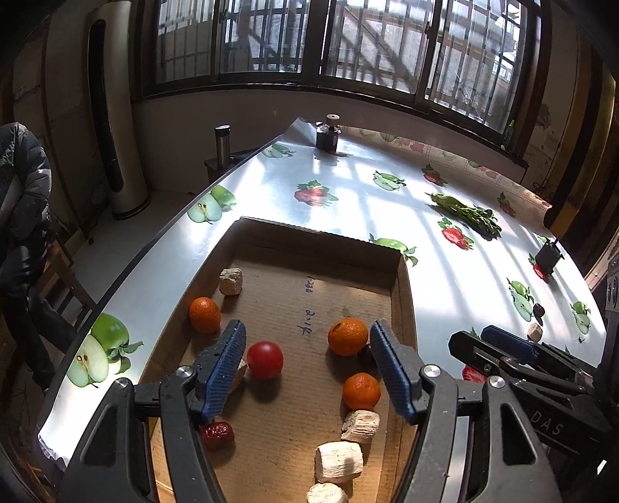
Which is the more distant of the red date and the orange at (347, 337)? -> The orange is the farther one.
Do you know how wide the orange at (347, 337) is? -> 3.6 centimeters wide.
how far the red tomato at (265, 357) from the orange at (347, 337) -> 6.8 centimeters
